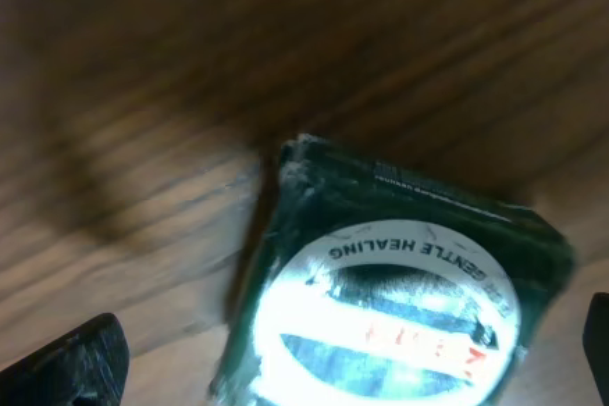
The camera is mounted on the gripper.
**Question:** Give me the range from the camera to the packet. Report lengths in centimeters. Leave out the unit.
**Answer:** 9.3

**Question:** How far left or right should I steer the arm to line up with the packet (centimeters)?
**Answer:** right 1.4

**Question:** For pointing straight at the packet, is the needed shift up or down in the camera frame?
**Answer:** up

